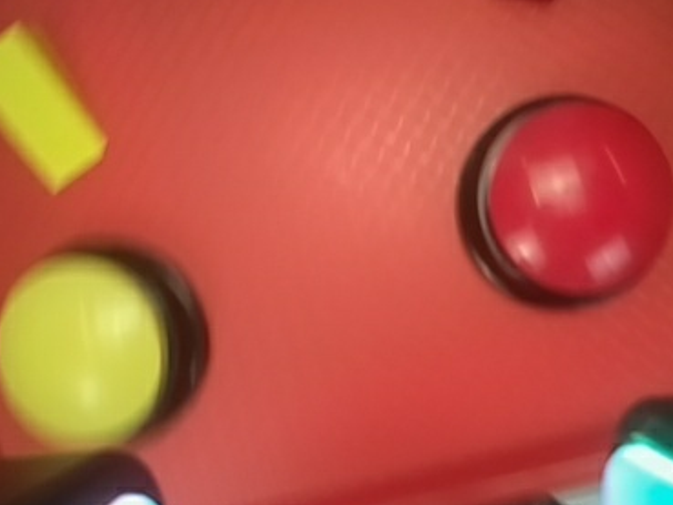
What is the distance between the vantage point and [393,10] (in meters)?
0.256

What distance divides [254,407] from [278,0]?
17.6 cm

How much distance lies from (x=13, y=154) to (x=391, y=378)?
0.196 meters

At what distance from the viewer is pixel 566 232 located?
218 millimetres

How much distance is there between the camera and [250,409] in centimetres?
26.5

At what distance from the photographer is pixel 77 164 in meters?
0.269

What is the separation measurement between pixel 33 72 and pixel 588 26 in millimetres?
237

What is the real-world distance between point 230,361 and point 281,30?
5.70 inches

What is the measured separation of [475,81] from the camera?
253 millimetres

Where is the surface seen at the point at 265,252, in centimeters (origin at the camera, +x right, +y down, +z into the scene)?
(-3.1, 0.0, 26.3)

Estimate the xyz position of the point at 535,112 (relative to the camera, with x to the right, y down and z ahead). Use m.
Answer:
(0.075, -0.054, 0.225)

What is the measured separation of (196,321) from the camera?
0.856 ft

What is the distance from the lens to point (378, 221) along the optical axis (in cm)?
25.8

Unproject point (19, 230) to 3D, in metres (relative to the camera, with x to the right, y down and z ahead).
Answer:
(-0.143, -0.010, 0.279)

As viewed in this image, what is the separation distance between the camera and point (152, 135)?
269mm

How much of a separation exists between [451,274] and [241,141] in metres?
0.106

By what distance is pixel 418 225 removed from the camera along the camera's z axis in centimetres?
25.6
